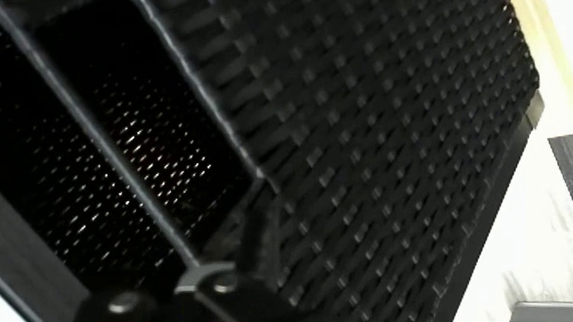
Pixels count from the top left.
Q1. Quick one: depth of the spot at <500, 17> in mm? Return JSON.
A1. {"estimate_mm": 388}

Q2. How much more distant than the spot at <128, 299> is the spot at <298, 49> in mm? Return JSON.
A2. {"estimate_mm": 131}

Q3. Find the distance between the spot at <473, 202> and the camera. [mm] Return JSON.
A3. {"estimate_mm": 326}

